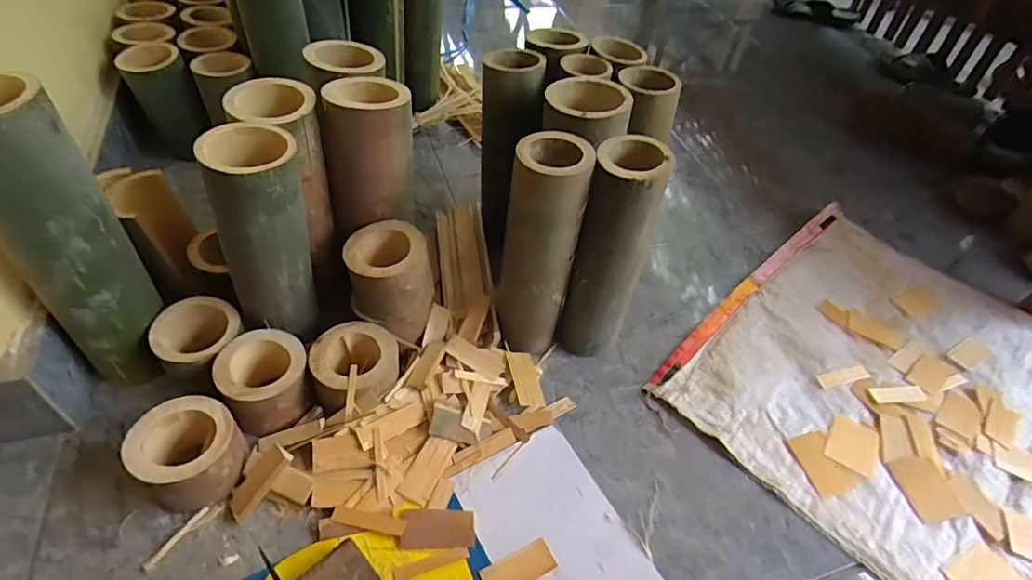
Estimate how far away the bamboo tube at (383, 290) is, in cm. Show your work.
Edges: (399, 220), (399, 341)
Physical size ≈ 14.4 cm
Size in the image = 341 - 220 = 121 px
Focal length ≈ 540 px
Distance = focal length * physical size / size in the image = 540 * 14.4 / 121 = 64.3 cm
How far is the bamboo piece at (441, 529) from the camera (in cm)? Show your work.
Edges: (399, 536), (475, 536)
Physical size ≈ 7.6 cm
Size in the image = 475 - 399 = 76 px
Distance = focal length * physical size / size in the image = 540 * 7.6 / 76 = 54.0 cm
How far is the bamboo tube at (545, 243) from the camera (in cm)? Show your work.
Edges: (559, 131), (526, 353)
Physical size ≈ 26.4 cm
Size in the image = sqrt((559 - 526)^2 + (353 - 131)^2) = 224 px
Distance = focal length * physical size / size in the image = 540 * 26.4 / 224 = 63.6 cm
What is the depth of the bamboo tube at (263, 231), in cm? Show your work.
Edges: (241, 122), (273, 328)
Physical size ≈ 22.3 cm
Size in the image = sqrt((273 - 241)^2 + (328 - 122)^2) = 208 px
Distance = focal length * physical size / size in the image = 540 * 22.3 / 208 = 57.9 cm
